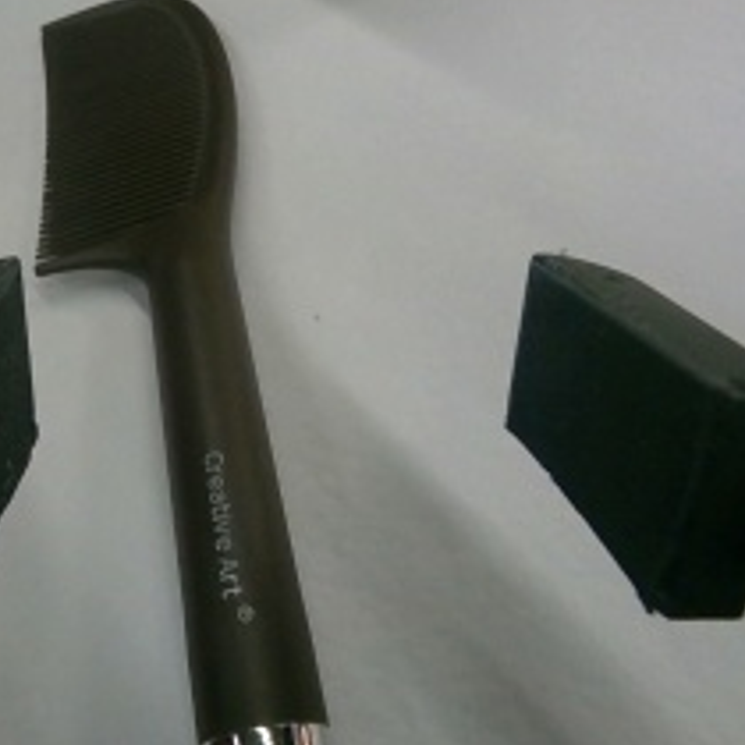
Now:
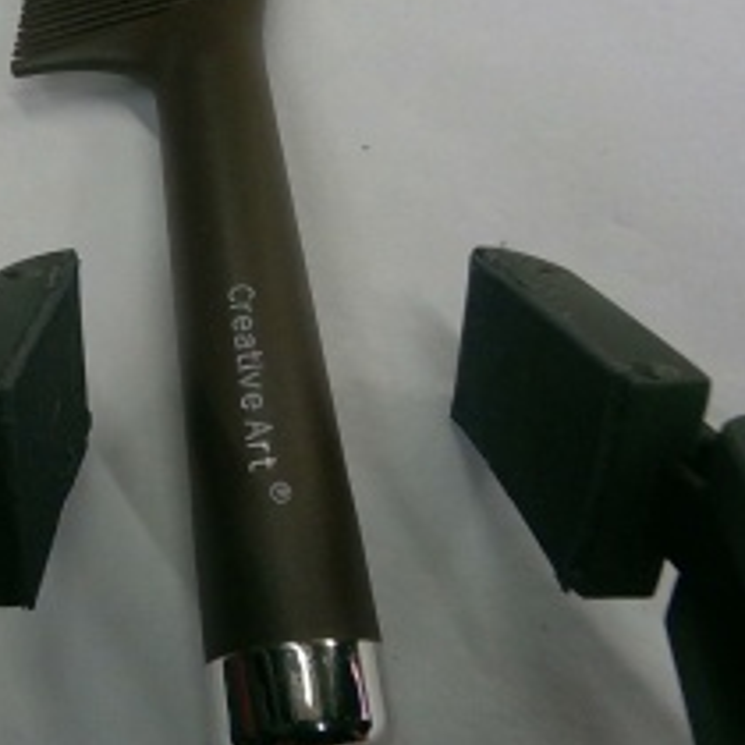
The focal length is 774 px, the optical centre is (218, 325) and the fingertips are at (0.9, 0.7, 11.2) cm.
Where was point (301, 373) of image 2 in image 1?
[261, 521]
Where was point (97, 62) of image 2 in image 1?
[102, 261]
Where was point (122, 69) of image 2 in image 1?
[121, 266]
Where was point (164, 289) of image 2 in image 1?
[158, 448]
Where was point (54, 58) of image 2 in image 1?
[68, 260]
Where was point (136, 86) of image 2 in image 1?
[133, 279]
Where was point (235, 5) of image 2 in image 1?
[207, 213]
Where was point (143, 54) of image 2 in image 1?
[137, 255]
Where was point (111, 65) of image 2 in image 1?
[113, 264]
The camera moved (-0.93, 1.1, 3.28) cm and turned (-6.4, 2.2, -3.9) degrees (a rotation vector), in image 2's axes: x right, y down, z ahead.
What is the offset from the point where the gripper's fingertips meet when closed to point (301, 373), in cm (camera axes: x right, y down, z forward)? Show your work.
Match in image 1: (261, 521)
Lens distortion: small
Corrected for the turn = (261, 521) rotated by (6.4, -2.2, 3.9) degrees = (220, 432)
Parallax in x = 220 - 301 = -81 px
Pixels from centre = 220 - 218 = 2 px
Depth = (focal length * move right - pixels from centre * move ahead) / parallax = (774 * (-0.93) - 2 * 3.28) / (-81) = (-719.82 - 6.56) / (-81) = -726.38 / (-81) = 9.0 cm
Right of the camera = (x - centre x) * depth / focal length = (301 - 218) * 9.0 / 774 = 1.0 cm
Down from the camera = (y - centre y) * depth / focal length = (373 - 325) * 9.0 / 774 = 0.6 cm
Offset = (right, down, depth) - fingertips = (1.0, 0.6, 9.0) - (0.9, 0.7, 11.2) = (0.1, -0.1, -2.2) cm
Between the fingers? yes
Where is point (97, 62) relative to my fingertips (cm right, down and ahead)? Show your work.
Match in image 1: (102, 261)
Lens distortion: small
Corrected for the turn = (102, 261) rotated by (6.4, -2.2, 3.9) degrees = (77, 163)
Parallax in y = 163 - 62 = 101 px
Pixels from centre = 163 - 325 = -162 px
Depth = (focal length * move down - pixels from centre * move ahead) / parallax = (774 * 1.1 - (-162) * 3.28) / 101 = (851.4 - (-531.36)) / 101 = 1382.76 / 101 = 13.7 cm
Right of the camera = (x - centre x) * depth / focal length = (97 - 218) * 13.7 / 774 = -2.1 cm
Down from the camera = (y - centre y) * depth / focal length = (62 - 325) * 13.7 / 774 = -4.7 cm
Offset = (right, down, depth) - fingertips = (-2.1, -4.7, 13.7) - (0.9, 0.7, 11.2) = (-3.0, -5.4, 2.5) cm
Between the fingers? no
